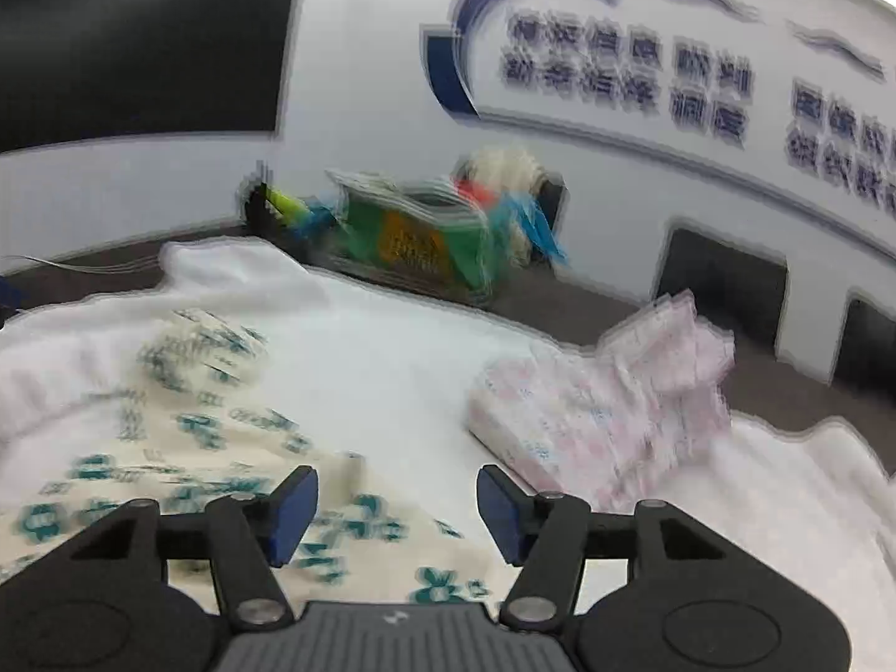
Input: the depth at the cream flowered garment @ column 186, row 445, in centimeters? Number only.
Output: 32
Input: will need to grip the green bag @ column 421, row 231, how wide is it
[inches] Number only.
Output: 6
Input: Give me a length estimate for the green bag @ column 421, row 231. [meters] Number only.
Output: 0.29
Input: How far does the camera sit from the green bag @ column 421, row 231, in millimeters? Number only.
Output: 696
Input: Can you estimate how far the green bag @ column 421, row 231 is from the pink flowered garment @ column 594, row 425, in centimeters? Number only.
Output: 45
